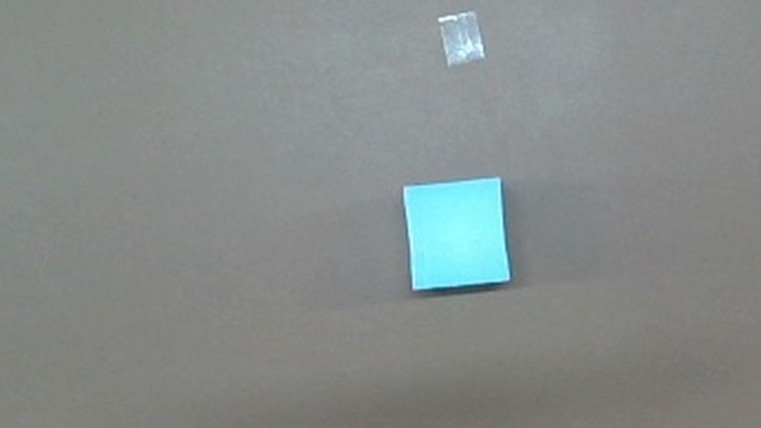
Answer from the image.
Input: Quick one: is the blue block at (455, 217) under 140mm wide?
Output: yes
